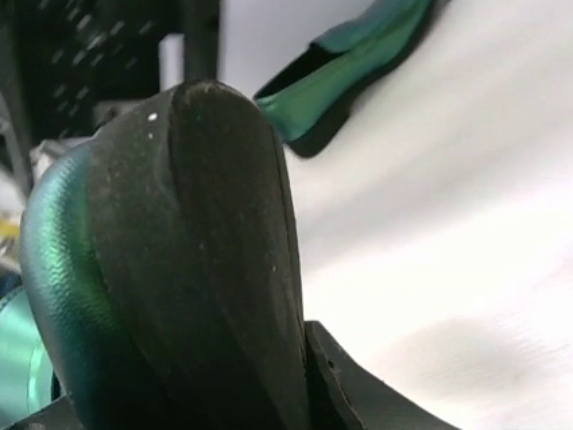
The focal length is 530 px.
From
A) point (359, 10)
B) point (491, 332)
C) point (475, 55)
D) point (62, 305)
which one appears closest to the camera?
point (62, 305)

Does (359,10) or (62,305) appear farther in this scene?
(359,10)

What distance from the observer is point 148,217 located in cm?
6.7

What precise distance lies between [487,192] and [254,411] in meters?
0.475

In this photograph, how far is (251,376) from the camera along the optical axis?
7.0 cm

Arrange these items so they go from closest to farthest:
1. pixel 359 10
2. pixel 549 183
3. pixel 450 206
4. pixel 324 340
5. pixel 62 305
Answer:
1. pixel 62 305
2. pixel 324 340
3. pixel 549 183
4. pixel 450 206
5. pixel 359 10

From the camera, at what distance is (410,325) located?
1.582ft

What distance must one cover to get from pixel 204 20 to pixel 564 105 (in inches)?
14.76

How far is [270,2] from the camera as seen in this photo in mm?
740

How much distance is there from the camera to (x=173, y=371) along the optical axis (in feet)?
0.215

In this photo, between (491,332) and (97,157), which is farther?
(491,332)

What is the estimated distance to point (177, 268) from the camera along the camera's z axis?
0.217 feet

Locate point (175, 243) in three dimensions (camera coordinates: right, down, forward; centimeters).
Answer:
(-1.4, 0.4, 6.7)

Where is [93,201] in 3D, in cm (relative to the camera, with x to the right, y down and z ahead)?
(-2.5, -0.2, 6.8)

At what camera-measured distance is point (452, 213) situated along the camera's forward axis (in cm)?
51.7

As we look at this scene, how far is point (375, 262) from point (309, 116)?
0.745 feet

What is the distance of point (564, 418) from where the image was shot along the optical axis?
0.361 metres

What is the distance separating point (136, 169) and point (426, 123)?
0.571m

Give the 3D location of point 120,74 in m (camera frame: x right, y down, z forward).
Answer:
(-0.087, -0.073, 0.276)

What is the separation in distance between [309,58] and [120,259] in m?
0.653

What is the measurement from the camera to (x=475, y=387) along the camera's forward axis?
413mm

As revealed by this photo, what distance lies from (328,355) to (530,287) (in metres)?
0.369
